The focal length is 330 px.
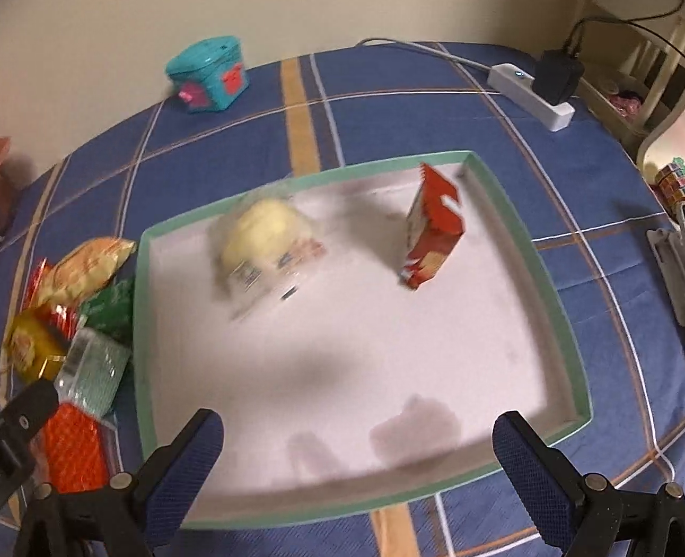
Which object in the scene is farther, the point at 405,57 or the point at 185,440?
the point at 405,57

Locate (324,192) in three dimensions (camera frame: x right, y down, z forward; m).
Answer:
(-0.015, -0.070, 0.259)

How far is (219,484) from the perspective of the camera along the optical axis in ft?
0.577

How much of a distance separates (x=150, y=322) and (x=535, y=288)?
0.947 feet

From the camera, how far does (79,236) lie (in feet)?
0.959

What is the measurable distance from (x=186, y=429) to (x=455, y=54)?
0.540 metres

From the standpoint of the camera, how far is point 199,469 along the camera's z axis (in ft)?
0.256

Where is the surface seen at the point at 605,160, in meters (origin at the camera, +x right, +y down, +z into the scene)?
(0.316, -0.158, 0.285)

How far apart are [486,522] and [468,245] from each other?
0.202m

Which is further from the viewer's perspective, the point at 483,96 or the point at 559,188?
the point at 483,96

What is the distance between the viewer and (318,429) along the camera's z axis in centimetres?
19.0

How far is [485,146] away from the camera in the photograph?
29.2cm

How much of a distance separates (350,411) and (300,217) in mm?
129

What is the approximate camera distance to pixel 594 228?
24.2cm

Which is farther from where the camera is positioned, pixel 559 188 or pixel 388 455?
pixel 559 188

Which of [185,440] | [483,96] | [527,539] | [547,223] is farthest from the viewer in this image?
[483,96]

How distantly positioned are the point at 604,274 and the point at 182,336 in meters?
0.357

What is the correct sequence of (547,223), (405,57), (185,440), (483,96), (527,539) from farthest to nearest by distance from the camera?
(405,57)
(483,96)
(547,223)
(527,539)
(185,440)

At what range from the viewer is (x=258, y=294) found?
0.200 meters

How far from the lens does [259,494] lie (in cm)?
17.2

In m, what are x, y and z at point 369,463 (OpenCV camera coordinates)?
(0.016, 0.113, 0.178)

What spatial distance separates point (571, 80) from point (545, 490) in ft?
1.321

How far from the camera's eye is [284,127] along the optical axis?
0.320m
